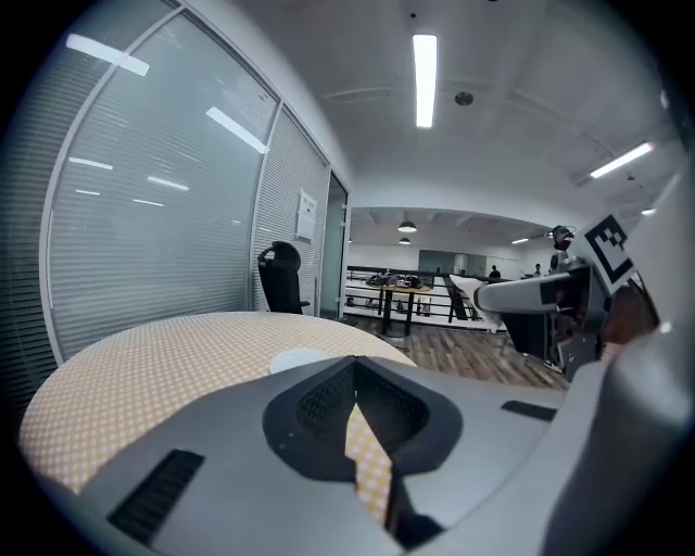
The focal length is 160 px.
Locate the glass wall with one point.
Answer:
[162,217]

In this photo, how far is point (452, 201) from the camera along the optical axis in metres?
2.439

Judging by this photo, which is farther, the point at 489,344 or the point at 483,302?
the point at 489,344

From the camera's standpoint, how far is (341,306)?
298.0 centimetres

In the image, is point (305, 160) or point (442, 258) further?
point (442, 258)

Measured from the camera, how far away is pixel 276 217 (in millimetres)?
1197

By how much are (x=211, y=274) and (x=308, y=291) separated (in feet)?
3.673

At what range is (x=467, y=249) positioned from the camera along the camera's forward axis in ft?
12.270

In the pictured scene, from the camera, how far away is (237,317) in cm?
62.6

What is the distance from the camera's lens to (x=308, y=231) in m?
1.685

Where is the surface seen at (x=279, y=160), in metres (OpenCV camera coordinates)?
(-0.569, -0.949, 1.107)

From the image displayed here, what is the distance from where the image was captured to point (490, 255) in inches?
140.52

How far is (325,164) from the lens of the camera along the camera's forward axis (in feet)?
6.058

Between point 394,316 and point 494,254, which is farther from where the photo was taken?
point 494,254

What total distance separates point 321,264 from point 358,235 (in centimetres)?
273.6

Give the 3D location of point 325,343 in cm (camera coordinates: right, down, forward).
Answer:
(-7.9, 21.6, 50.5)

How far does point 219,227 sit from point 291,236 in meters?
0.694

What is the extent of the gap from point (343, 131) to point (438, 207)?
2.054 m
